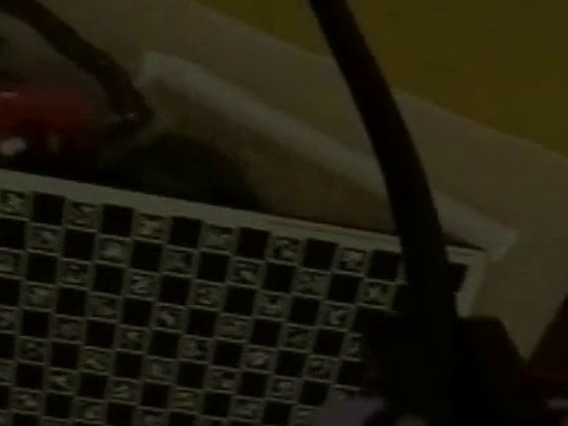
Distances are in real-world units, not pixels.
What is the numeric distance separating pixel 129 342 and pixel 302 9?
0.224 metres

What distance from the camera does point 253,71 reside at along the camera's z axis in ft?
1.949

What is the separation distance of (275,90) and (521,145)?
14.5cm

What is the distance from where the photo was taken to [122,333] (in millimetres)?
619

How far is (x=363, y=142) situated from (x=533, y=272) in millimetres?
132

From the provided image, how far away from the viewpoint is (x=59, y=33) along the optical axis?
0.575m

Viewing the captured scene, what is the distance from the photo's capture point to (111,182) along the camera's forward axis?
1.928 ft

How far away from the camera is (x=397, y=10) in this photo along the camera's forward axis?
22.64 inches

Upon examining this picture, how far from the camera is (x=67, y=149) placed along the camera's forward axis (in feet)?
1.912

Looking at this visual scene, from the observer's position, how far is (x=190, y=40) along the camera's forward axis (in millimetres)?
590

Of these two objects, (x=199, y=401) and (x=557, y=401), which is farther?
(x=199, y=401)

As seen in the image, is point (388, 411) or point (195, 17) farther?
point (195, 17)

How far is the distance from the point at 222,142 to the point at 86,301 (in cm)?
12.6

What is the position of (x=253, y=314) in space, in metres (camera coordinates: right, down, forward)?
(-0.019, 0.062, 0.616)

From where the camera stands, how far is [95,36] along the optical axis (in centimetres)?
58.9

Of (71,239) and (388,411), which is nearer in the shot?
(388,411)

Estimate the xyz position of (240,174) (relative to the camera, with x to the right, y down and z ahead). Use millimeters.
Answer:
(-26, -23, 606)
